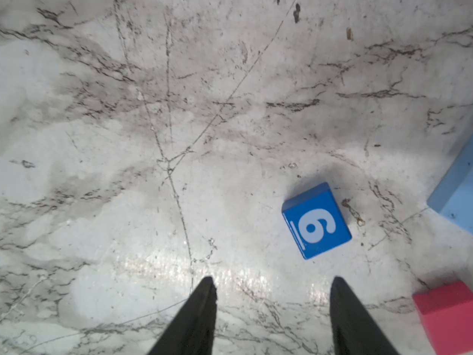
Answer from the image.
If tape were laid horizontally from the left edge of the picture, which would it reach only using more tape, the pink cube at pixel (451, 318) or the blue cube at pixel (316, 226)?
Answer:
the pink cube
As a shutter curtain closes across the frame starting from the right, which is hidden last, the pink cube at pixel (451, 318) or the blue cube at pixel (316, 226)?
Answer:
the blue cube
